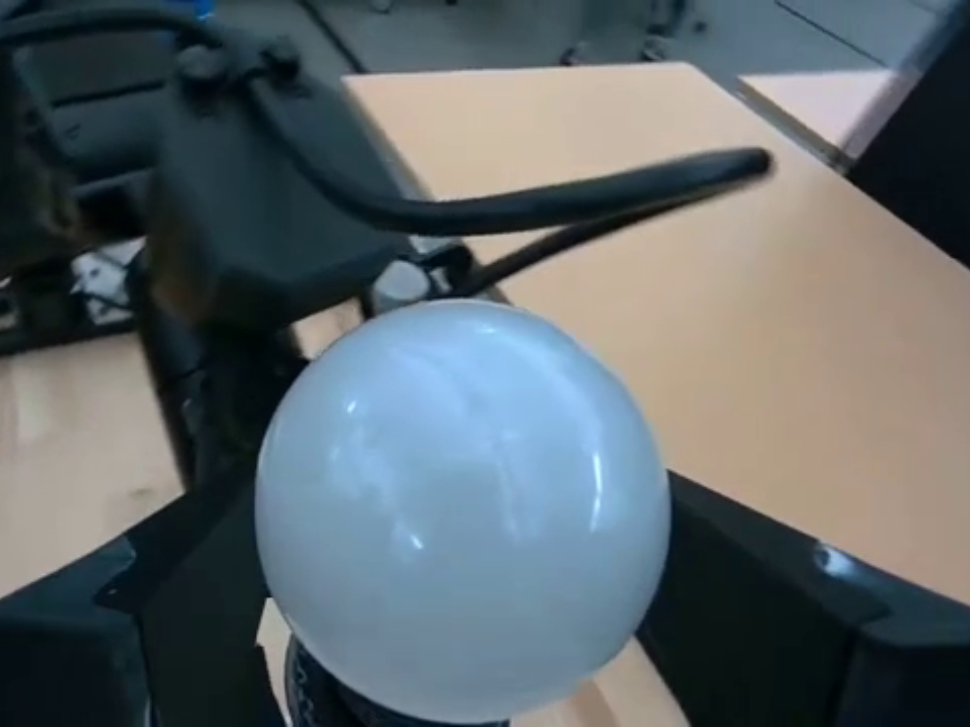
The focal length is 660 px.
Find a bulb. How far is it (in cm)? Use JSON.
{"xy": [461, 503], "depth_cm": 8.0}
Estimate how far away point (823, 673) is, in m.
0.060
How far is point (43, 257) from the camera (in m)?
0.520
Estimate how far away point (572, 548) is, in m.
0.079
